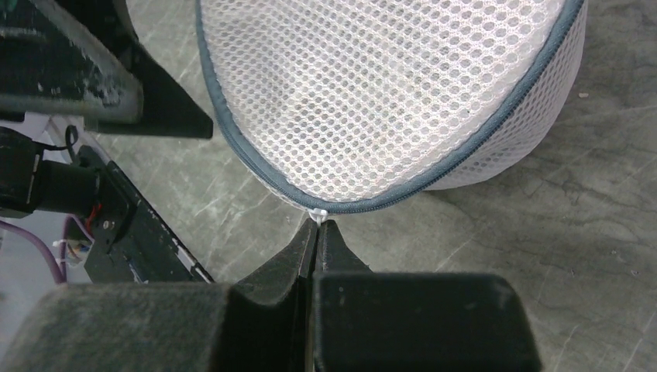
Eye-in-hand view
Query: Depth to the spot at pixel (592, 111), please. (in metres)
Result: Depth: 0.182 metres.
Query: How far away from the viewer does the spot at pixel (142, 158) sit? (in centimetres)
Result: Approximately 42.3 centimetres.
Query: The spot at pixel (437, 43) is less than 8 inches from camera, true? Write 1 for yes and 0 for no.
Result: 1
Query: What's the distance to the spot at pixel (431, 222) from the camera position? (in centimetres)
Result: Approximately 21.5 centimetres.
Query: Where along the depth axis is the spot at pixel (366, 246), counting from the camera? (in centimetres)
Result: The depth is 23.5 centimetres.
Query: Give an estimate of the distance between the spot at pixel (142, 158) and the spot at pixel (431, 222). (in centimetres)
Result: Close to 37.4 centimetres.
